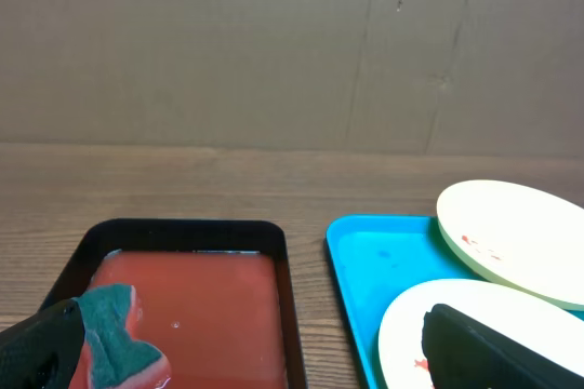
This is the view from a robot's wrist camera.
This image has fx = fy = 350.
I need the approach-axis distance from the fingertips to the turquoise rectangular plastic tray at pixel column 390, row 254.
Close to 0.236 meters.
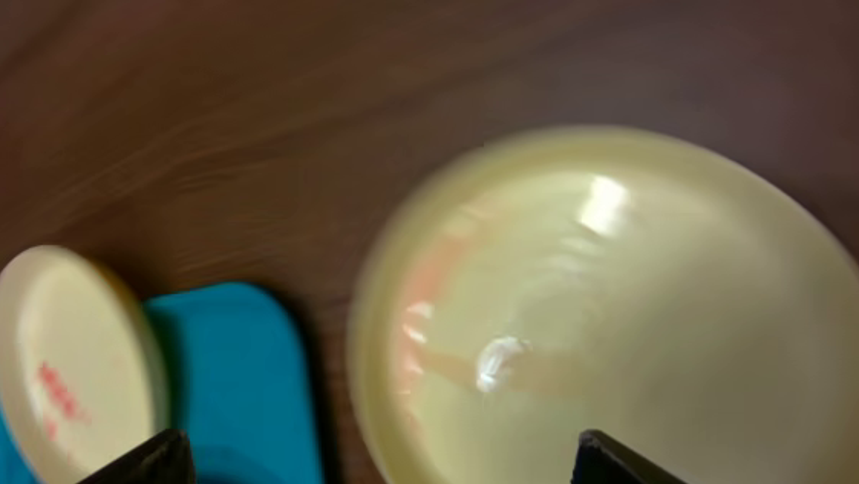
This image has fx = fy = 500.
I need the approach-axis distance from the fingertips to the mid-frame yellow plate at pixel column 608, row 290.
Close to 0.100 meters.
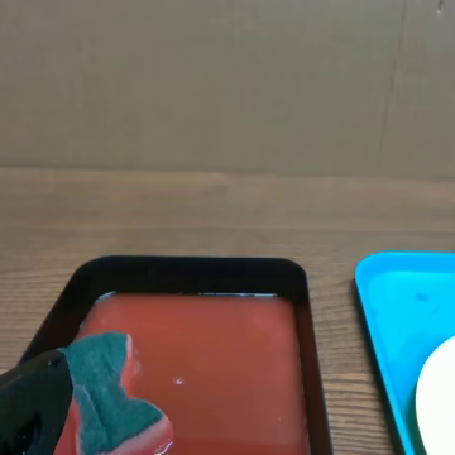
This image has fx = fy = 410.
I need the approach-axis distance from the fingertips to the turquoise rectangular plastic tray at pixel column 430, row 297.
Close to 0.236 meters.
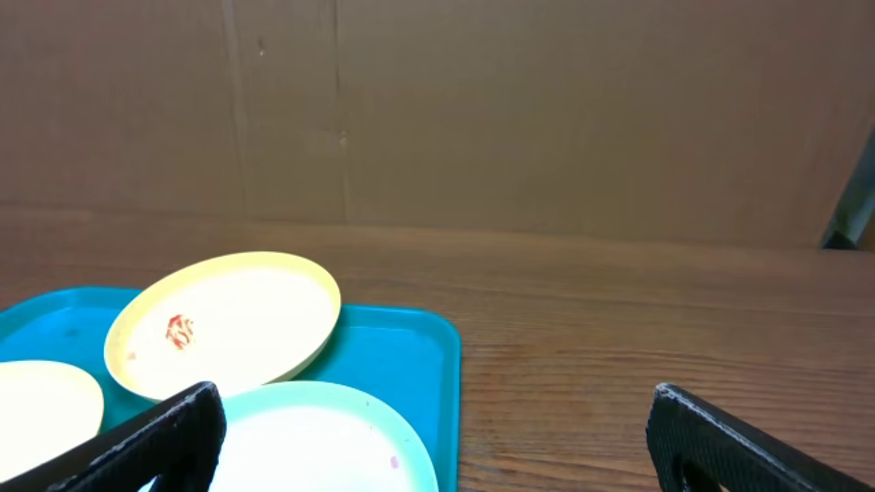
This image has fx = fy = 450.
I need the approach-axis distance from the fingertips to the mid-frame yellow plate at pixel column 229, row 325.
Close to 0.259 meters.
